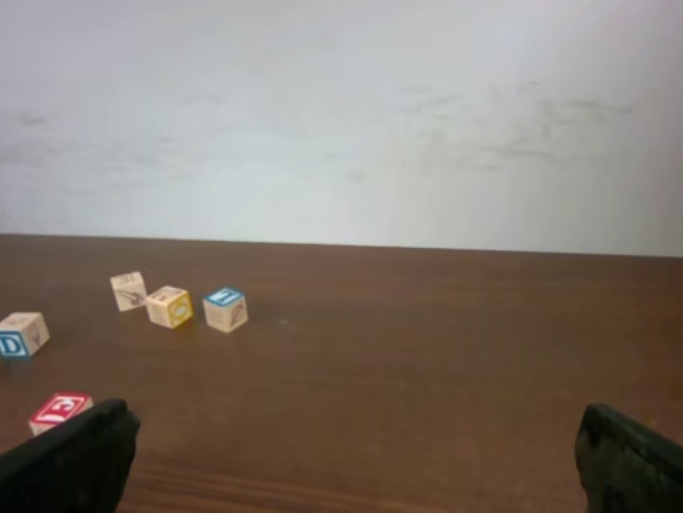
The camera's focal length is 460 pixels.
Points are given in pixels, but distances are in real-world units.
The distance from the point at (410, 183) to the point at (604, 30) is 27.0 centimeters.
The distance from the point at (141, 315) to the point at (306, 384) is 21.8 centimeters.
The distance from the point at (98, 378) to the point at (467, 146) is 47.0 centimeters.
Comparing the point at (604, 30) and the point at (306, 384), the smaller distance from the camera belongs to the point at (306, 384).
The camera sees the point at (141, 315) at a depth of 49.9 centimeters.
